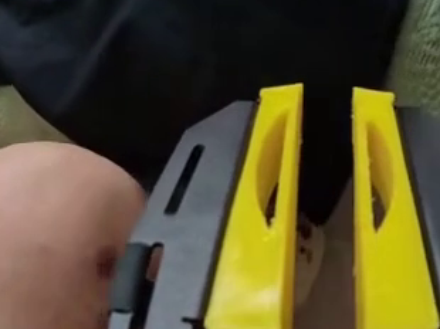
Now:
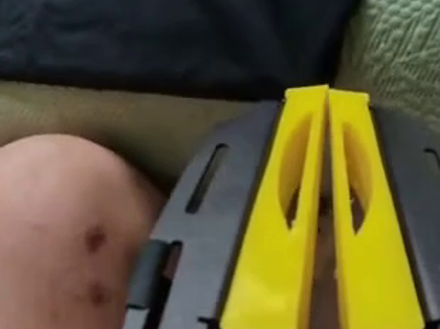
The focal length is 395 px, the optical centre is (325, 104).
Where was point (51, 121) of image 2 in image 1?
[31, 126]
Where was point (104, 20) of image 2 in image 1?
[90, 19]
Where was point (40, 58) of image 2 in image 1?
[22, 60]
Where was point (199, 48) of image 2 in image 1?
[189, 40]
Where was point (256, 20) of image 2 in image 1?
[247, 10]
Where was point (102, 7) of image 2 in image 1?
[88, 7]
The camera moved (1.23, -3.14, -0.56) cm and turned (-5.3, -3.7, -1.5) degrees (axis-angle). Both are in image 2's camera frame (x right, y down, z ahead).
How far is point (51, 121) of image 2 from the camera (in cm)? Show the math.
Same point in image 1: (31, 126)
Lens distortion: too large to triangulate
Depth ≈ 32.6 cm
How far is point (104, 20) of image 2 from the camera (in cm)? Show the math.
Same point in image 1: (90, 19)
Lens distortion: too large to triangulate
Depth ≈ 29.7 cm
